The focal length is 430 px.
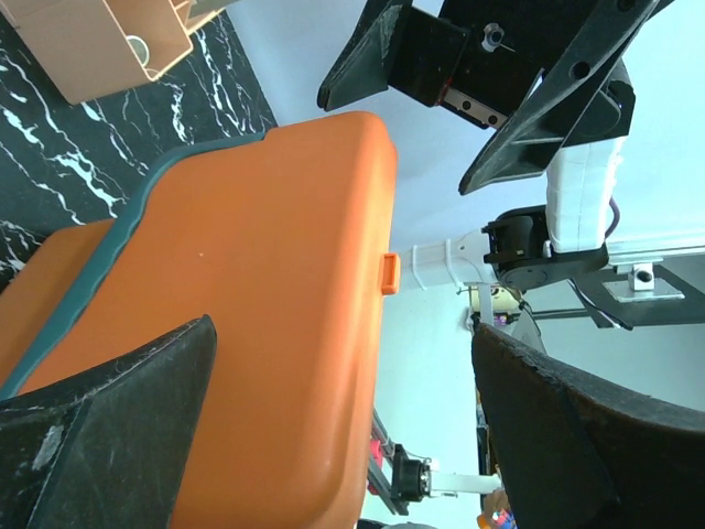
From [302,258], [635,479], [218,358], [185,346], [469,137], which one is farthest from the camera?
[469,137]

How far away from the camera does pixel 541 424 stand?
92 millimetres

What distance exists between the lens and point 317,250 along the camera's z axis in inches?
6.61

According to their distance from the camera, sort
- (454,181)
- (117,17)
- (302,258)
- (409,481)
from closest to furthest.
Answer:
(302,258) → (117,17) → (454,181) → (409,481)

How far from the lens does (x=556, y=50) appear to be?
9.31 inches

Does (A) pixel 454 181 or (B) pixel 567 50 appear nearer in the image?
(B) pixel 567 50

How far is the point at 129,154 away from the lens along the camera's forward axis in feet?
1.41

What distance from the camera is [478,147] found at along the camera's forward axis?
804 mm

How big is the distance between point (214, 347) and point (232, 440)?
3.5 cm

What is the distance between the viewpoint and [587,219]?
0.46 m

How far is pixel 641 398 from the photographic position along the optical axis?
79mm

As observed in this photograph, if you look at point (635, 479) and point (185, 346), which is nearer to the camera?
point (635, 479)

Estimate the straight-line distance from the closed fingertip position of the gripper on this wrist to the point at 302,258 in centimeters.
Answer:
3.2

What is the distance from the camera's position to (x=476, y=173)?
8.28 inches

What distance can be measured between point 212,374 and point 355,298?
54 millimetres

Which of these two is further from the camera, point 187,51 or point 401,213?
point 401,213

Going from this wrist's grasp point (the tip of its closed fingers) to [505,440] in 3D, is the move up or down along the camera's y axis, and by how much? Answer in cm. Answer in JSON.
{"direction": "down", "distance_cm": 2.6}

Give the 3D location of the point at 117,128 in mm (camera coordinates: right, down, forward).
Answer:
(-223, -136, 421)

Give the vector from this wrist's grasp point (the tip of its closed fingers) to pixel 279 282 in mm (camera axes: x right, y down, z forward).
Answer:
(-23, -13, 14)

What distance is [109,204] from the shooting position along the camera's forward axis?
0.40 metres

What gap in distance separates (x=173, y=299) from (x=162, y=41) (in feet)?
1.09

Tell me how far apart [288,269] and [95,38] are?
0.29m

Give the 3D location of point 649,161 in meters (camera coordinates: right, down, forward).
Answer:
(0.568, -0.197, 0.796)

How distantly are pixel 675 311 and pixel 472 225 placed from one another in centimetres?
47.6

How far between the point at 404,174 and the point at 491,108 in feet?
2.00

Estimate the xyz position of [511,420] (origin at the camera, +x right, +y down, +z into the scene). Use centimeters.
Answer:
(4.2, 3.8, 10.8)

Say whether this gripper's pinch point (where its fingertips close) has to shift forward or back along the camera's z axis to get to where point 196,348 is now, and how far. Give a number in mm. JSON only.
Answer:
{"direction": "back", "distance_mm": 18}
